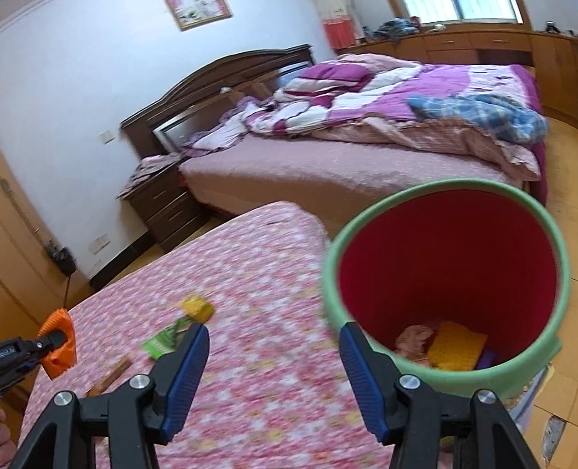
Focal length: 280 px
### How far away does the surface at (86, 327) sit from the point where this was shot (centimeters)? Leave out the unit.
39.4

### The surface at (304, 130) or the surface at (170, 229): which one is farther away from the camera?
surface at (170, 229)

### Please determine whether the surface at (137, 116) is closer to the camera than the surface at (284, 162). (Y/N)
N

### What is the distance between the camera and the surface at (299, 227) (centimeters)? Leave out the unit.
40.4

